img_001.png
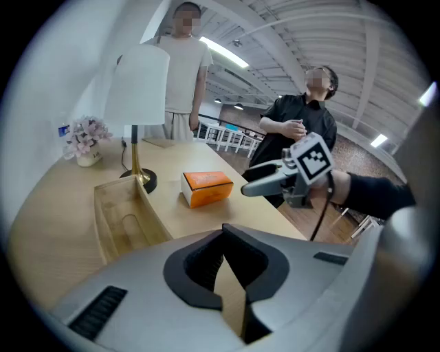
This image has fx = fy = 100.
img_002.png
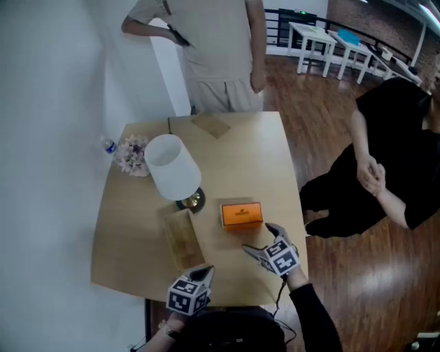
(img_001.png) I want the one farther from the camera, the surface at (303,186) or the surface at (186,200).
The surface at (186,200).
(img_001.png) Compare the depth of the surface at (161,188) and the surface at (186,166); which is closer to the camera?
The surface at (161,188).
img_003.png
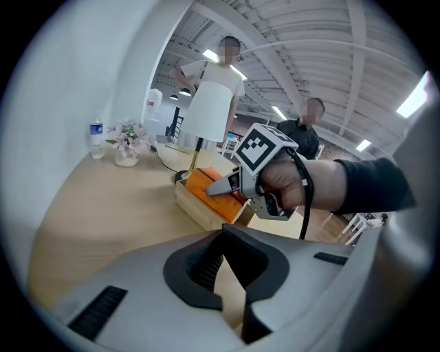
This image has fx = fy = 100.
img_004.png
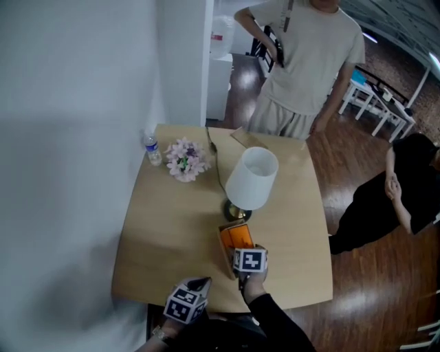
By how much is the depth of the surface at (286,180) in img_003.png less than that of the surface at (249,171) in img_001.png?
161 mm.
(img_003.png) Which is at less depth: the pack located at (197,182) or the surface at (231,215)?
The surface at (231,215).
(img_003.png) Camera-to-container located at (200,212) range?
Approx. 240 mm.
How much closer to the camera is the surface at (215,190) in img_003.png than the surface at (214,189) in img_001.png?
94 mm.
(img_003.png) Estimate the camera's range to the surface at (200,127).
Approx. 278 mm.
